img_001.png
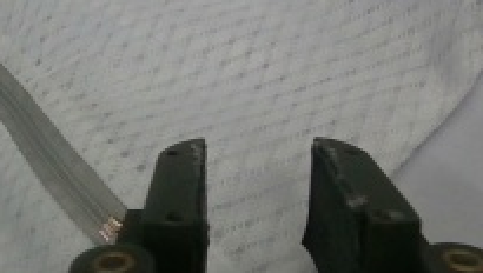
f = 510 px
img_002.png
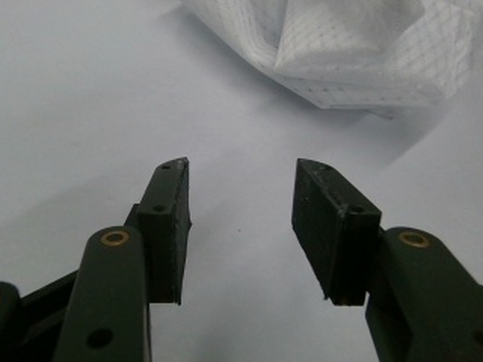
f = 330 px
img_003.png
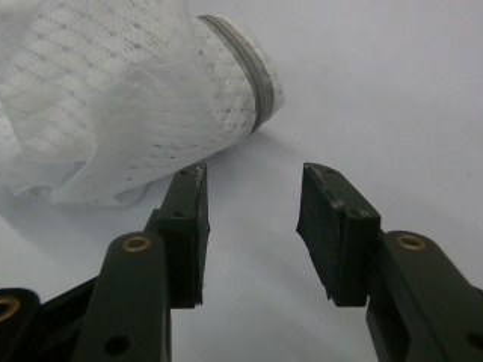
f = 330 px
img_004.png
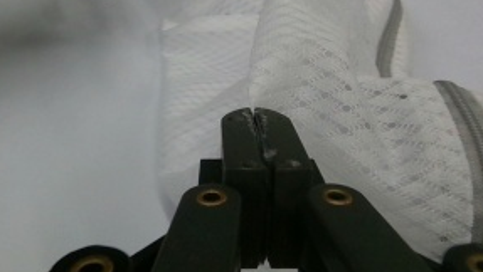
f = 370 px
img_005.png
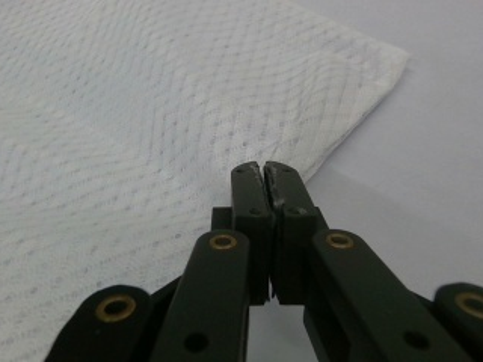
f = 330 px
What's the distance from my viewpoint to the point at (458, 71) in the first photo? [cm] ~14.5 cm.
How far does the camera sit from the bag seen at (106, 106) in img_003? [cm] ~10.3 cm.
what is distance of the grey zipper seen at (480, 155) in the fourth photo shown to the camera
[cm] ~10.6 cm.
